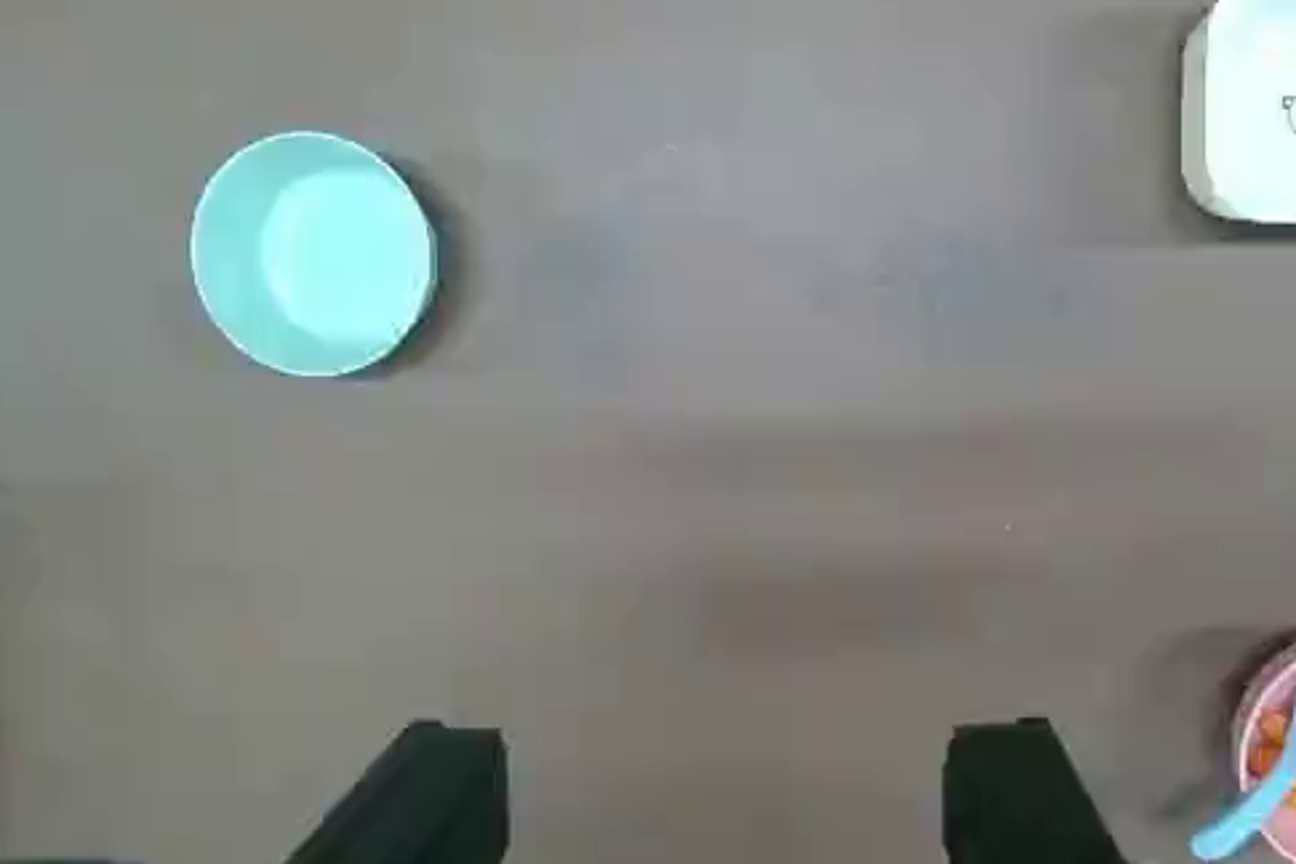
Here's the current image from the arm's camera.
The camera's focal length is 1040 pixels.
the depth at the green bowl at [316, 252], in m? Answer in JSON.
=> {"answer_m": 0.545}
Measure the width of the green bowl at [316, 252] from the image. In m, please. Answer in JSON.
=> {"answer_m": 0.124}
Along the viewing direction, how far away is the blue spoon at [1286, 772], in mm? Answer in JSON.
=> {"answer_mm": 537}
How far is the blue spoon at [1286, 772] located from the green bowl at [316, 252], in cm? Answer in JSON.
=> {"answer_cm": 58.0}
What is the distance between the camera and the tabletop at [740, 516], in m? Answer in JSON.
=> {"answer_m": 0.568}
